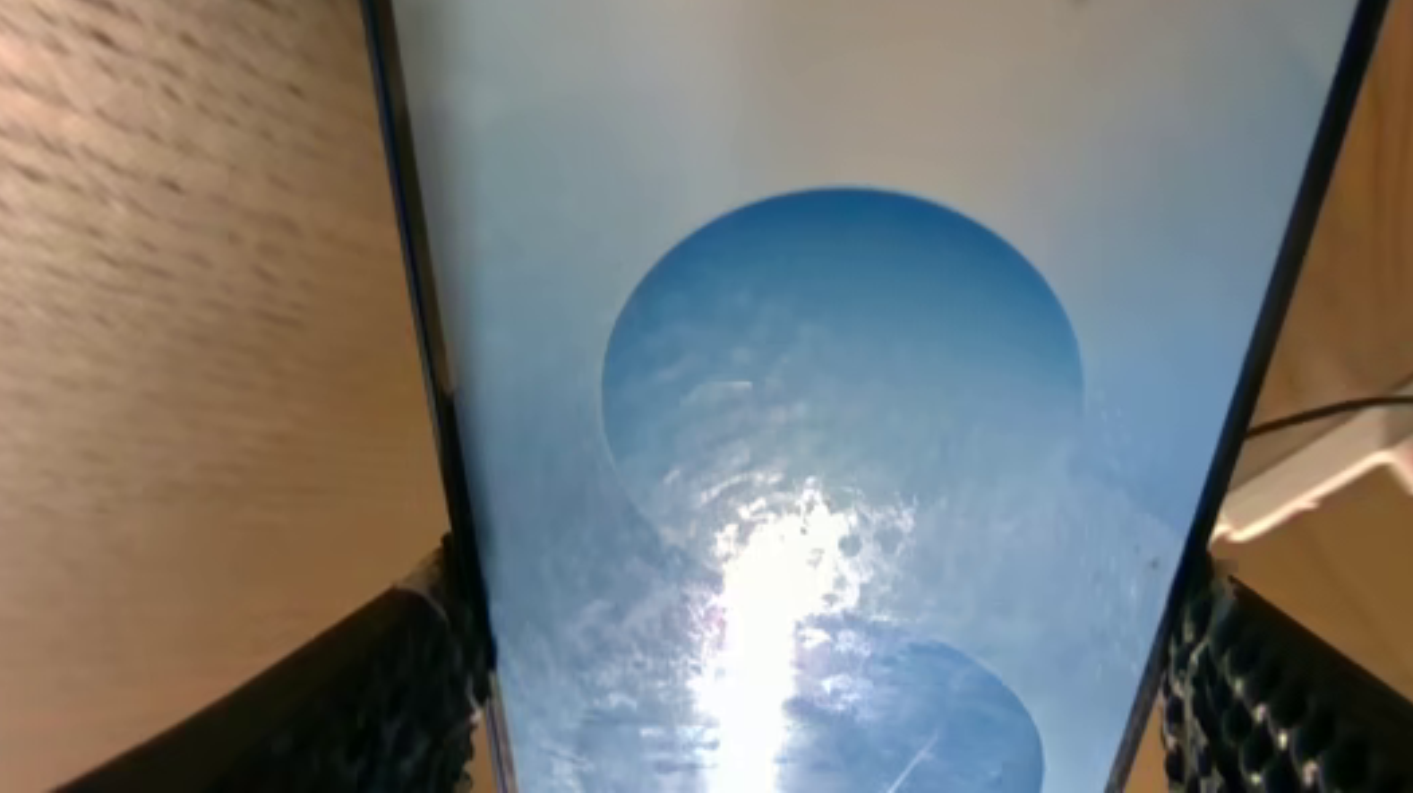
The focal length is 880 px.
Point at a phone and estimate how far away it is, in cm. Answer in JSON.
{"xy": [869, 103], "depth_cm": 6.7}
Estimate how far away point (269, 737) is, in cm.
6.3
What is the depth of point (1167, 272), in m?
0.073
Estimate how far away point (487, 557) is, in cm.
8.5
